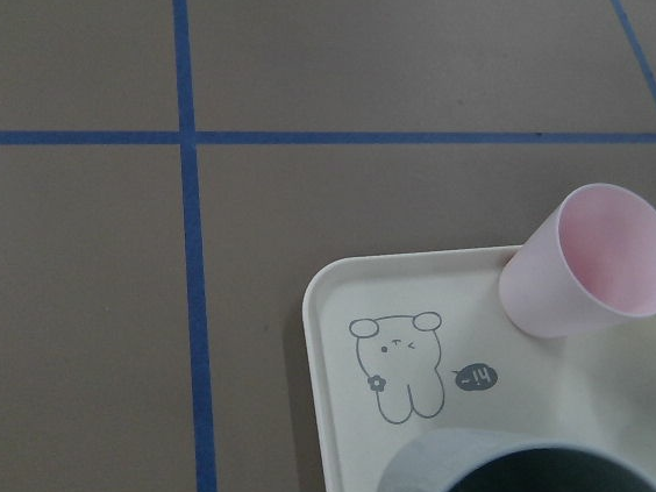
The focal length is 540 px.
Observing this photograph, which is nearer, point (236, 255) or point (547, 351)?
point (236, 255)

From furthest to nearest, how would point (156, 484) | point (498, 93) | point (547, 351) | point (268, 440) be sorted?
point (498, 93), point (547, 351), point (268, 440), point (156, 484)

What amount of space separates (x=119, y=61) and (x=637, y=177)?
1.397 feet

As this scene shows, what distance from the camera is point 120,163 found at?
1.142 ft

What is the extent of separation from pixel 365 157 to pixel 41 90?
22.0 cm

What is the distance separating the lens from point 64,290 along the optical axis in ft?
1.010

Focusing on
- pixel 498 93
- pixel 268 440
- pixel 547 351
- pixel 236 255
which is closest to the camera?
pixel 268 440

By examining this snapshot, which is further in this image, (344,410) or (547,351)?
(547,351)

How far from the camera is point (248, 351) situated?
317 mm

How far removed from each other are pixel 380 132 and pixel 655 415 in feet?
0.921

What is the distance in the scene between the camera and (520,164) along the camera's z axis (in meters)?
0.433

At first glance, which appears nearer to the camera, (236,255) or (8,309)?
(8,309)

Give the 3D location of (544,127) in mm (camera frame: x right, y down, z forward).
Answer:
(185, -101, 458)

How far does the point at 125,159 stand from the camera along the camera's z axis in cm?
35.0

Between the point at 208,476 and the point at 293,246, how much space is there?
0.146 meters

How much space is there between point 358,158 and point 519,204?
0.431ft

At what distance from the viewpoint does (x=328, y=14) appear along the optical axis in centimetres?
44.9

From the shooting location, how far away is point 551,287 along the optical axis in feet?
1.026

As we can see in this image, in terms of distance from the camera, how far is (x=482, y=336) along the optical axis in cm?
35.7

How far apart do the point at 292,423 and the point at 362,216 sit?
0.483ft

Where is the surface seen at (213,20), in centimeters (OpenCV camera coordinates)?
(-8.6, -17.1, 41.6)

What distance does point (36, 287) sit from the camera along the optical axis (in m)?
0.305

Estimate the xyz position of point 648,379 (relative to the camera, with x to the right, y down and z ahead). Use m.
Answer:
(0.228, 0.095, 0.375)
